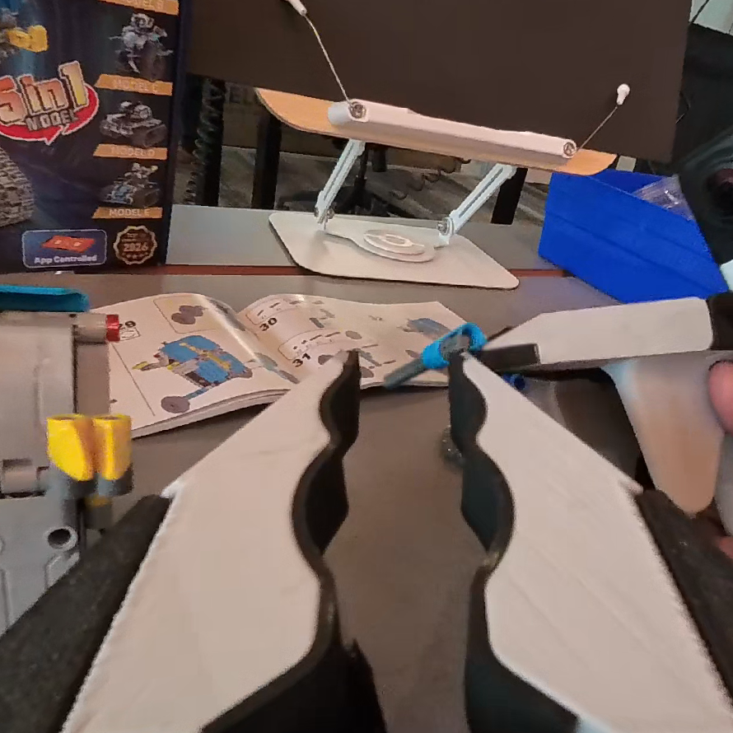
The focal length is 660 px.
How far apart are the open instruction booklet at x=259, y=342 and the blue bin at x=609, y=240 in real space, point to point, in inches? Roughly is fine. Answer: Approximately 17 inches.
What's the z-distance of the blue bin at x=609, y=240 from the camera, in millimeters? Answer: Estimated at 679 millimeters.
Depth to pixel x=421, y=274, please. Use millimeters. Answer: Around 625 millimeters.
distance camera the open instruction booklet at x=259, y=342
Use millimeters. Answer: About 423 millimeters from the camera.
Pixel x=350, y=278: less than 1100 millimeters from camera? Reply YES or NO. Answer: YES.
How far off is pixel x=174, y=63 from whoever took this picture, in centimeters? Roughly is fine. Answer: 46 centimeters.
